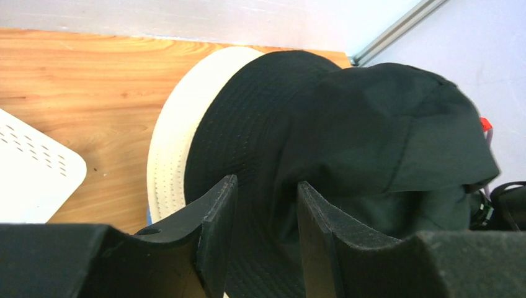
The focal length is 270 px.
To slide the black hat located at [368, 131] away from the black brim located at [265, 86], which way should I push it, right or left, from the camera's view?
Answer:
right
If the lens is focused on the black brim located at [265, 86], should I tell the photographer to turn the focus nearer or farther to sharpen the black hat located at [368, 131]?
Answer:
nearer
After a horizontal mirror of the image, is the black hat located at [368, 131] found to the left or right of the black brim located at [265, 86]?
Answer:
left
